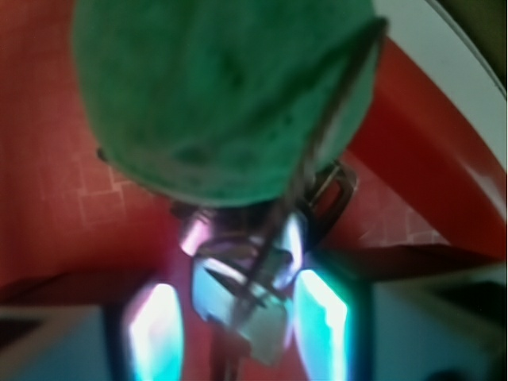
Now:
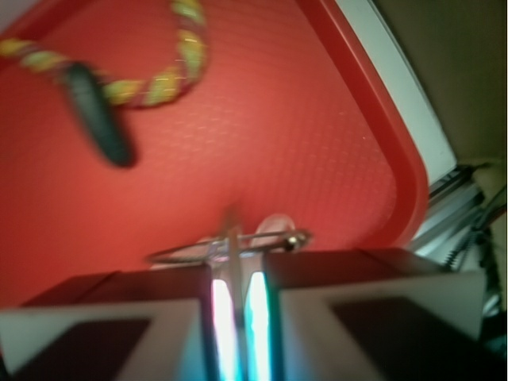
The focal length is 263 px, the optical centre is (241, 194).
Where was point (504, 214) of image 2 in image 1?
out of view
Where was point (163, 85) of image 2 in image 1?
out of view
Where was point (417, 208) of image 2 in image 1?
out of view
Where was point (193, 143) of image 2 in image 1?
out of view
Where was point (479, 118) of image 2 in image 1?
out of view
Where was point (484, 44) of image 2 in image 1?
out of view
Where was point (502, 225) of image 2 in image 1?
out of view
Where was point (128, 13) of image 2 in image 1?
out of view
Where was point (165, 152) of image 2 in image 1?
out of view
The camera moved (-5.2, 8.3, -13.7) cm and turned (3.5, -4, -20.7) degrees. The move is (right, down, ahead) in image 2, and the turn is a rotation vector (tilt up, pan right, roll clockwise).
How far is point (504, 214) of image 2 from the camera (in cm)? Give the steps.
Same point in image 1: out of view, so can't triangulate
Estimated depth ≈ 19.0 cm
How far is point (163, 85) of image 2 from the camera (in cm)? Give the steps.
Same point in image 1: out of view, so can't triangulate
Estimated depth ≈ 17.2 cm
